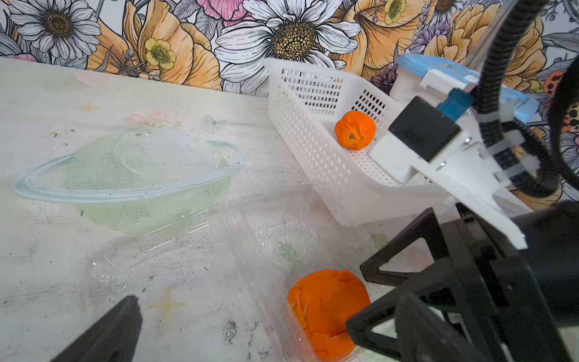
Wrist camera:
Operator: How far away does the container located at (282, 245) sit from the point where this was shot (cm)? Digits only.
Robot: 30.7
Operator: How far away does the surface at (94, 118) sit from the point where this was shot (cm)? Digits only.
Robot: 34.5
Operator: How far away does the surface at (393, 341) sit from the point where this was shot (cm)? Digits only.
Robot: 17.9
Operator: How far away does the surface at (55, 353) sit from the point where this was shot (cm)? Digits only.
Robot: 17.6
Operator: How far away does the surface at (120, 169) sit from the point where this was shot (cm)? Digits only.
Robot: 30.0
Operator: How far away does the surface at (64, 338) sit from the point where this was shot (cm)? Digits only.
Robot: 18.2
